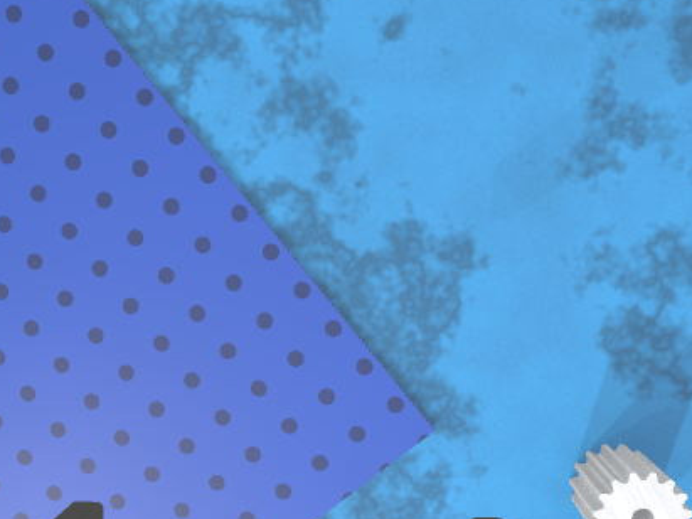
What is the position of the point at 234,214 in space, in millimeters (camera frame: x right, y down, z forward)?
(-34, -13, 201)

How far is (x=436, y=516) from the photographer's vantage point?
20.2 cm

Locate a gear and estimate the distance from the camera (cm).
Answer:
(623, 492), 17.4 cm

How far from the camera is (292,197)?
0.660 ft

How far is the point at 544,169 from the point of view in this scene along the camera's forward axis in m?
0.20

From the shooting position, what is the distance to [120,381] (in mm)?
205

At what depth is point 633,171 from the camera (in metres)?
0.19

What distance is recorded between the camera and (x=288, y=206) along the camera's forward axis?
0.20m

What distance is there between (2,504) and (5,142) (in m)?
0.12

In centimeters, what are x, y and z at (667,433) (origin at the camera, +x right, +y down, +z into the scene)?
(9.5, 5.2, 19.7)

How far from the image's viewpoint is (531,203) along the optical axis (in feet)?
0.65

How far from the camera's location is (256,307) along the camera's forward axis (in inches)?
7.93

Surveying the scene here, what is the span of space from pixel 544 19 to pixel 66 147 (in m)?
0.15
